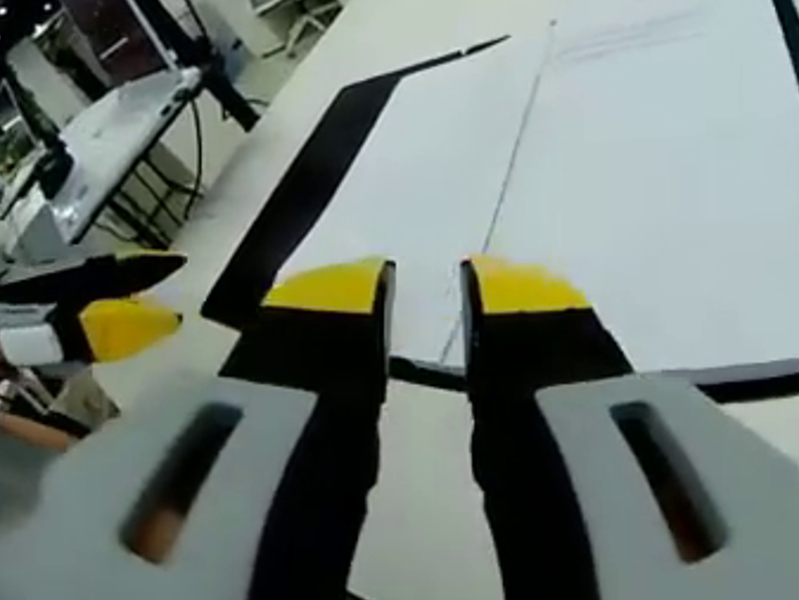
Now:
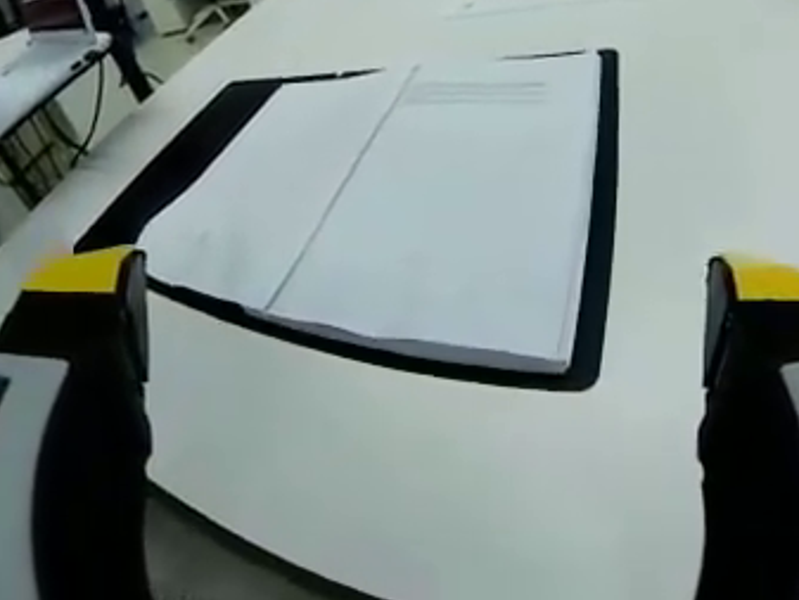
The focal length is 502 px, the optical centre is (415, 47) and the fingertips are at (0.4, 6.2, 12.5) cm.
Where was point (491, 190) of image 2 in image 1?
[692, 148]
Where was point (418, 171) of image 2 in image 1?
[595, 143]
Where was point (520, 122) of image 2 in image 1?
[692, 57]
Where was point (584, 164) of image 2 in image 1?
[788, 91]
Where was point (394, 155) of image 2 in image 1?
[558, 127]
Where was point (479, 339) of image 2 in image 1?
[727, 349]
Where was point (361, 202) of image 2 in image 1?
[535, 196]
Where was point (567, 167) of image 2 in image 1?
[771, 99]
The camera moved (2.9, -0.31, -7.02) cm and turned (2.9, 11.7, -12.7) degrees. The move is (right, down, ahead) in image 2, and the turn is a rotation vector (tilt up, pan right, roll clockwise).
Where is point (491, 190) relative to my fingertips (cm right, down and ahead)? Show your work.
In image 1: (692, 148)
Lens distortion: too large to triangulate
Estimated depth ≈ 32.4 cm
Right of the camera ≈ 5.1 cm
Down from the camera ≈ 9.6 cm
From the fingertips = (right, down, depth) - fingertips = (5.1, 9.6, 32.4) - (0.4, 6.2, 12.5) = (4.7, 3.4, 19.9) cm
Between the fingers? no
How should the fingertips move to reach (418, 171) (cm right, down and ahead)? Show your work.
In image 1: (595, 143)
Lens distortion: too large to triangulate
Estimated depth ≈ 36.5 cm
Right of the camera ≈ 0.2 cm
Down from the camera ≈ 9.3 cm
From the fingertips = (right, down, depth) - fingertips = (0.2, 9.3, 36.5) - (0.4, 6.2, 12.5) = (-0.2, 3.1, 24.0) cm
Between the fingers? no
